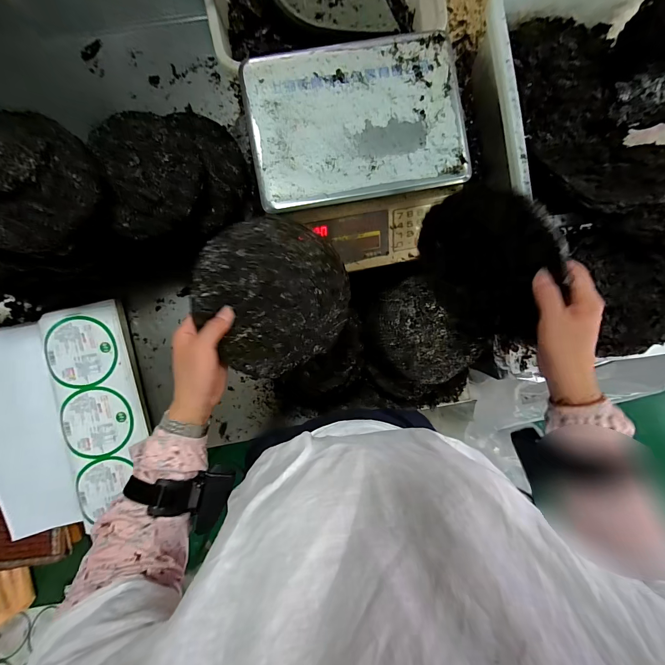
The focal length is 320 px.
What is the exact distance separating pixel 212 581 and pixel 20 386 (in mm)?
841

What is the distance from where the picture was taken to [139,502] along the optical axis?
0.337 m

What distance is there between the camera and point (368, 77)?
0.483 metres

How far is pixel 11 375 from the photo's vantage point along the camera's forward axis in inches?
29.04

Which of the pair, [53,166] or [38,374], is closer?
[53,166]

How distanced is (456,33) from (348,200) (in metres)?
0.414

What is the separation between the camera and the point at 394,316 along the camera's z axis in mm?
595

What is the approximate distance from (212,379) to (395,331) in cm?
34.4

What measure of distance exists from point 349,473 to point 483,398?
2.364 ft

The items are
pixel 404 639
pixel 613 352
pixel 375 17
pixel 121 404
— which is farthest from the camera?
pixel 121 404

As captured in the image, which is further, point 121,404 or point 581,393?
point 121,404

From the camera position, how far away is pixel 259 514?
252mm

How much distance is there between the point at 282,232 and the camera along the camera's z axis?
40.8 cm

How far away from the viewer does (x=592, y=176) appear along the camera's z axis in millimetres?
457

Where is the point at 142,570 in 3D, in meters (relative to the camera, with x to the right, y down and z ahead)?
(-0.185, 0.232, 0.312)

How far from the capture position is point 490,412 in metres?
0.858

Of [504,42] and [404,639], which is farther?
[504,42]

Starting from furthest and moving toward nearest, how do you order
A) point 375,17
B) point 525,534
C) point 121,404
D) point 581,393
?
point 121,404 → point 375,17 → point 581,393 → point 525,534

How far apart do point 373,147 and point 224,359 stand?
382mm

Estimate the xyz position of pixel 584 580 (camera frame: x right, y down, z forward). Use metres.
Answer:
(0.142, 0.140, 0.180)

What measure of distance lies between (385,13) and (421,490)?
0.800 m

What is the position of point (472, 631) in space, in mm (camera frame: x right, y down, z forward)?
(69, 148, 158)

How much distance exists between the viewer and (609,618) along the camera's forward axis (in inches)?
6.41
